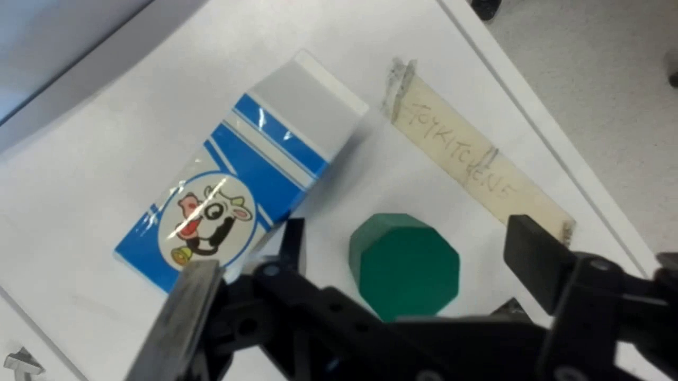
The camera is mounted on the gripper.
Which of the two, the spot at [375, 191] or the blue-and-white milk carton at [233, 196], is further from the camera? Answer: the spot at [375, 191]
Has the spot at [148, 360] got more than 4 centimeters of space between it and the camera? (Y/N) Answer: Y
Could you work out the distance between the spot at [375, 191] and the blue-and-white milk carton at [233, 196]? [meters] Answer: approximately 0.075 meters
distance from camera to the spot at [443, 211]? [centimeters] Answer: approximately 18.2 centimeters
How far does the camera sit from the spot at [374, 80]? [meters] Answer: approximately 0.175 meters
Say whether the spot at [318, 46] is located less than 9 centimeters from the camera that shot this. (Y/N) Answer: N
